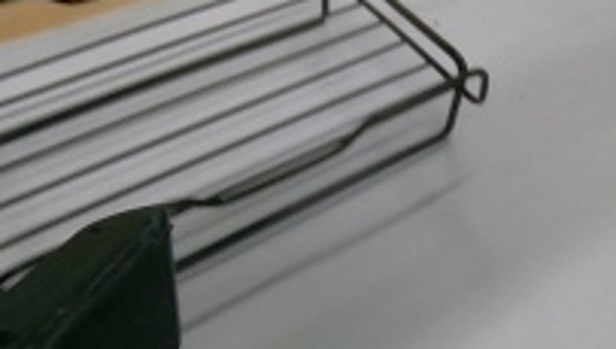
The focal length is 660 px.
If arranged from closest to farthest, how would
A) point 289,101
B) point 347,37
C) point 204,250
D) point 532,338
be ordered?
1. point 532,338
2. point 204,250
3. point 289,101
4. point 347,37

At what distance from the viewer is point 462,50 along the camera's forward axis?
1.166 ft

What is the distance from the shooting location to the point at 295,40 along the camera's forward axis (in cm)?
36.2

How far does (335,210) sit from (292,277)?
0.038 m

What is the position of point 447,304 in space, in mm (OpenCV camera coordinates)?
(54, 51, 249)

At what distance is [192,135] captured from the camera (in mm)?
315

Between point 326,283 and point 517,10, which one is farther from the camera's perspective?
point 517,10

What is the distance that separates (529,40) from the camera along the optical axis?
14.24 inches

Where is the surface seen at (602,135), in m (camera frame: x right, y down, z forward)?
(0.144, -0.019, 0.310)

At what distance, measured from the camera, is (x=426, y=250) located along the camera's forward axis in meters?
0.267

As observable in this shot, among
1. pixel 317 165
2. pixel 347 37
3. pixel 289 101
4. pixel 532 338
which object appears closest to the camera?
pixel 532 338

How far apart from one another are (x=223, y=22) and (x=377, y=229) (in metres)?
0.163

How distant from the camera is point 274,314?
25.0 centimetres

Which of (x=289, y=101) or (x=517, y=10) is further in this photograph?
(x=517, y=10)

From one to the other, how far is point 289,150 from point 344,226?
50 millimetres

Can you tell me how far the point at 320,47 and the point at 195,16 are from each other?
0.241ft

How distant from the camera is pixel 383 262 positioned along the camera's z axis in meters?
0.264

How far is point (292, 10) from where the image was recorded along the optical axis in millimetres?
382

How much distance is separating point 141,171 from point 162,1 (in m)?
0.131

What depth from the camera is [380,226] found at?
0.276 meters

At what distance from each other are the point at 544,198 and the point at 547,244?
0.026m

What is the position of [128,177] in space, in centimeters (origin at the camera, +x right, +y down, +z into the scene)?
(-7.7, 0.2, 29.8)

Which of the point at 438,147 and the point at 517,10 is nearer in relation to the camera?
the point at 438,147
